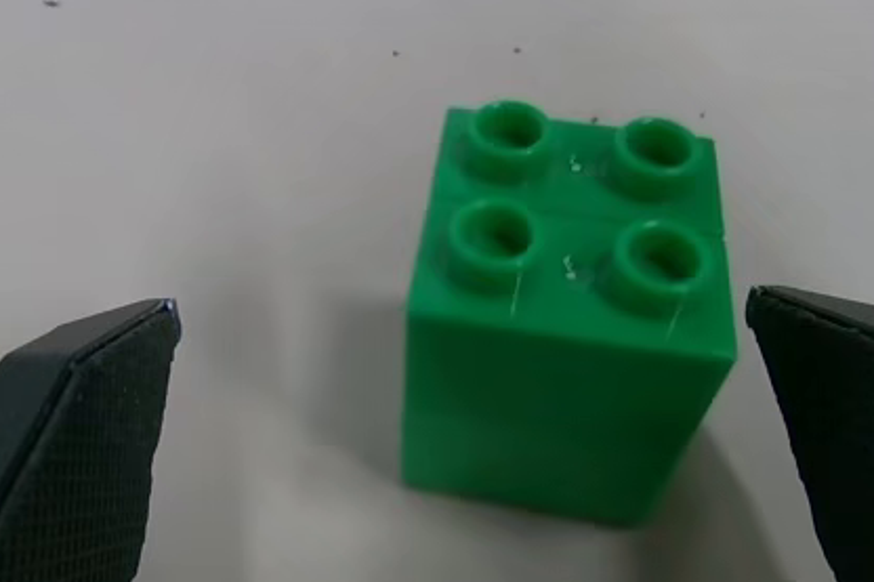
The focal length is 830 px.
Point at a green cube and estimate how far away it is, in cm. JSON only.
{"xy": [572, 349], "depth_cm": 9.0}
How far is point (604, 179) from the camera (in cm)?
10.4
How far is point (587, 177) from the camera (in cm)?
10.5
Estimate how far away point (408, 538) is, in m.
0.114
